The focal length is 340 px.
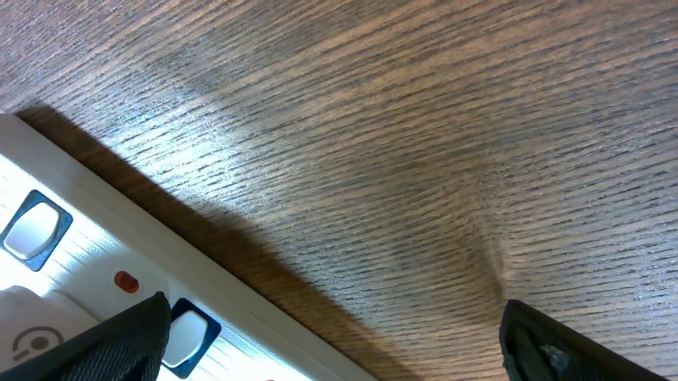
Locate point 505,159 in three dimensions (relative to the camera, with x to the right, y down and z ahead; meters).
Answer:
(0.044, -0.008, 0.088)

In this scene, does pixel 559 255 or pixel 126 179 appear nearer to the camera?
pixel 559 255

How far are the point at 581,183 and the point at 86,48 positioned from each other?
0.476 ft

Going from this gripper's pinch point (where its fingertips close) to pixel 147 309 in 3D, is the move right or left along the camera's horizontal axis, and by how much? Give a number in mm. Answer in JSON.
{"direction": "left", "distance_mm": 46}

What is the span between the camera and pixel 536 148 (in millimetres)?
86

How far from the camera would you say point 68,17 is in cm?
10.2

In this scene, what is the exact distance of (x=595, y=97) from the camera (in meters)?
0.080

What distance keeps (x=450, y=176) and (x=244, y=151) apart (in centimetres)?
6.0

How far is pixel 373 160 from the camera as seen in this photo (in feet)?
0.312

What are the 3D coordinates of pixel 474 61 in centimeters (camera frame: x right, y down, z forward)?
(3.4, -3.1, 8.3)

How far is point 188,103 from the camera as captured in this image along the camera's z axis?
0.333ft

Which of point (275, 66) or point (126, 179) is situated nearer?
point (275, 66)

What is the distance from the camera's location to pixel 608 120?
81 mm

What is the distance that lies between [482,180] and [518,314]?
3.5cm

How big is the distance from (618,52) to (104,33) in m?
0.135

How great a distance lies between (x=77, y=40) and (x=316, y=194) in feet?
0.283

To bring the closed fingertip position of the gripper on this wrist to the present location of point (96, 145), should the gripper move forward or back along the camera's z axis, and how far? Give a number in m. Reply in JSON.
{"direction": "forward", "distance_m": 0.018}

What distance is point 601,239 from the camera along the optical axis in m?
0.089

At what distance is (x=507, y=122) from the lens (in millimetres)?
85

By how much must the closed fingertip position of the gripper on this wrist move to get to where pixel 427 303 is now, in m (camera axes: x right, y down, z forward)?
(0.028, 0.000, 0.010)

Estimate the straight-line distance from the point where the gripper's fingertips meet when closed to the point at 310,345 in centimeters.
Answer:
2.1

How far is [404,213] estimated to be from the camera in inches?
3.85

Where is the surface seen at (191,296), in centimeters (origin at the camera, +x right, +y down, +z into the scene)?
(-4.1, 3.1, 9.7)

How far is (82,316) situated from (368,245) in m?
0.086
